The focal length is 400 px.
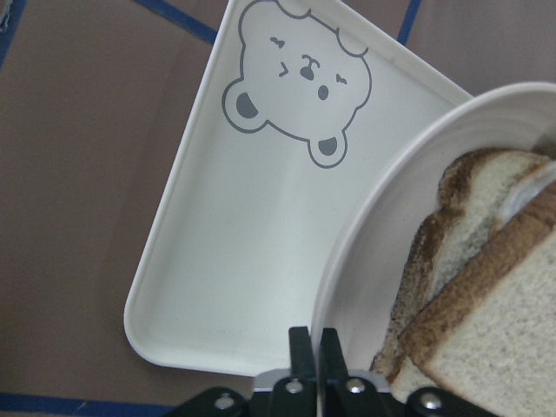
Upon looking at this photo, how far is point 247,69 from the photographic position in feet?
0.883

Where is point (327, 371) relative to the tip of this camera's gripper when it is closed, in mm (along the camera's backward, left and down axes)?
(33, -3, -7)

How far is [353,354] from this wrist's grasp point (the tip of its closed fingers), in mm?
18

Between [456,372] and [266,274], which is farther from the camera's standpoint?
[266,274]

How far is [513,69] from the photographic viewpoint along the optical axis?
39.8cm

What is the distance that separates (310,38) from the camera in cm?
28.9

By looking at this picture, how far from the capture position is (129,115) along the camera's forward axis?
0.239m

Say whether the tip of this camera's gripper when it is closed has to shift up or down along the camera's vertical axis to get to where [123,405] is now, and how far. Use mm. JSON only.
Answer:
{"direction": "down", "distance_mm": 66}

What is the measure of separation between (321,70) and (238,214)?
122 millimetres

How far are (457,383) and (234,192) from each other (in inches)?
6.76

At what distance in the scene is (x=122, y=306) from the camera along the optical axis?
24.6 cm

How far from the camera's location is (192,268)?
0.864 ft

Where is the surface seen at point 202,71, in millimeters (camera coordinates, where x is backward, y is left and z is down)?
(-257, 50, -87)

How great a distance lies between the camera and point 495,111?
149 mm

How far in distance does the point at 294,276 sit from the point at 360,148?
0.371 ft

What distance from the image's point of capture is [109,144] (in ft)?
0.771

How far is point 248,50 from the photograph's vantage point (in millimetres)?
268

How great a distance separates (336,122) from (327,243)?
0.093m

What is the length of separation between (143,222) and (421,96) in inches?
9.83

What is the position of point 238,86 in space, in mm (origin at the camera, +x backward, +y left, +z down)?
(-267, 29, -81)

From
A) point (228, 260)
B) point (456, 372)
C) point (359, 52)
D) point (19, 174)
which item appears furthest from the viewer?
point (359, 52)

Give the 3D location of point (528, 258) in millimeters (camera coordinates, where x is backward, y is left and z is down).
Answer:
(-155, -95, 20)

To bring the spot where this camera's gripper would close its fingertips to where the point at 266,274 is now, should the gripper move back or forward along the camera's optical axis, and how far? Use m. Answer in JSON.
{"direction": "forward", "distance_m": 0.129}

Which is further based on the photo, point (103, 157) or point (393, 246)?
point (103, 157)

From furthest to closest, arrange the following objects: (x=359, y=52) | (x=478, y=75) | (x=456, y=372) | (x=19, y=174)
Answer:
(x=478, y=75) → (x=359, y=52) → (x=19, y=174) → (x=456, y=372)

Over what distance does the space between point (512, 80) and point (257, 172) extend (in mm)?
293

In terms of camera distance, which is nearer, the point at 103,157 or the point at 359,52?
the point at 103,157
